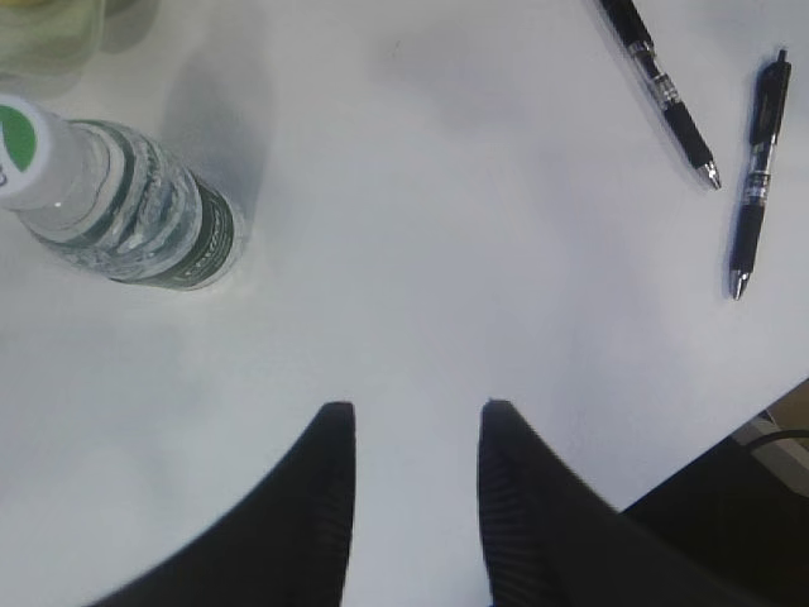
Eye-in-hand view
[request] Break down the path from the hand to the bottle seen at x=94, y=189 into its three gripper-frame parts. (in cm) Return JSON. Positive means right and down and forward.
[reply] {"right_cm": -11, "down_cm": -2, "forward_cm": 11}
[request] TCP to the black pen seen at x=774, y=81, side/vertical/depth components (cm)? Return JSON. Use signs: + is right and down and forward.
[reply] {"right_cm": 21, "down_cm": -5, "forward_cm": 28}
